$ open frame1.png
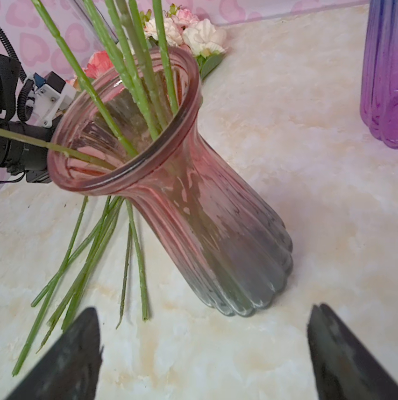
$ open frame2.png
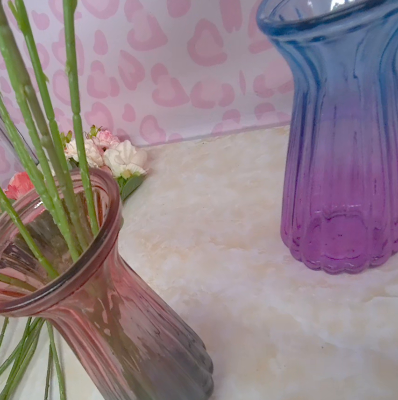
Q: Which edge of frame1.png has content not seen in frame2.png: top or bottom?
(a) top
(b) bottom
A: (b) bottom
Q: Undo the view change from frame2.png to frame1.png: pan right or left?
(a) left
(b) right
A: (b) right
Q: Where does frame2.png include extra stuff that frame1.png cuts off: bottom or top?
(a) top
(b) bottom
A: (a) top
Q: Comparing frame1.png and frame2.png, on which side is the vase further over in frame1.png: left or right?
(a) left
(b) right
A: (b) right
